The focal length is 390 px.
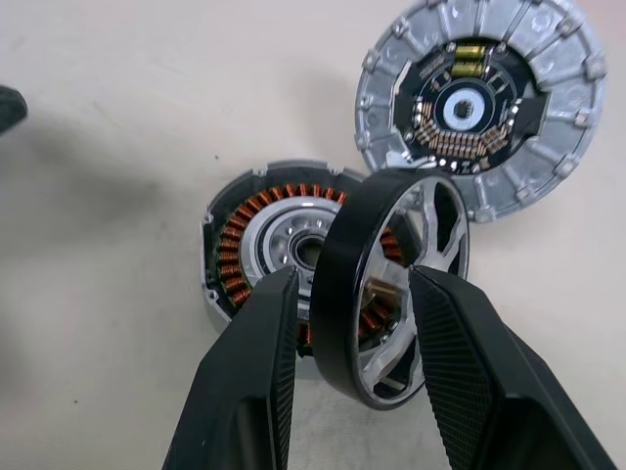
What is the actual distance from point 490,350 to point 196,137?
0.608 ft

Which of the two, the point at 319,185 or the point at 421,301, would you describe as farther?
the point at 319,185

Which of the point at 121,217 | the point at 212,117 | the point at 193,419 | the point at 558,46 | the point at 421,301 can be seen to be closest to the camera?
the point at 193,419

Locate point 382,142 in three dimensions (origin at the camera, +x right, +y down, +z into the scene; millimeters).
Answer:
(31, -40, 166)

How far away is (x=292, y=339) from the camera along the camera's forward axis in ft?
0.26

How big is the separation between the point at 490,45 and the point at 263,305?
131 millimetres

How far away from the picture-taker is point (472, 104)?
14.9cm

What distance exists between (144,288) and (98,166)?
72mm

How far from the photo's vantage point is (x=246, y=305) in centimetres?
7.6

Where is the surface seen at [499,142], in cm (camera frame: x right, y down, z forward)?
(7.3, -3.6, 14.7)

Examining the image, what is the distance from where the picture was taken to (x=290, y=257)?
5.87 inches

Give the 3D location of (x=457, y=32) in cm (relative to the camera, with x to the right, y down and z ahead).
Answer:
(5.5, -7.5, 14.2)

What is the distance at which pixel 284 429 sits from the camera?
6.7 centimetres

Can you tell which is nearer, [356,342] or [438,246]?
[356,342]

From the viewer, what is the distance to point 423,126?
0.524ft

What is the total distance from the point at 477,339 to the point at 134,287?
13.3 centimetres

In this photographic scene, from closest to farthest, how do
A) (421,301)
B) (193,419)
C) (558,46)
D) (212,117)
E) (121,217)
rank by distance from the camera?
1. (193,419)
2. (421,301)
3. (558,46)
4. (121,217)
5. (212,117)

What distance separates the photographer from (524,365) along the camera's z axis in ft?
0.20

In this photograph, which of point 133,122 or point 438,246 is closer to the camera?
point 438,246

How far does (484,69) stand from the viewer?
144mm

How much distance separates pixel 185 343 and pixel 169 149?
0.10m

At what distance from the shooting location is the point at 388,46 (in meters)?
0.16

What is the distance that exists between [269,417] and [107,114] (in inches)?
8.07
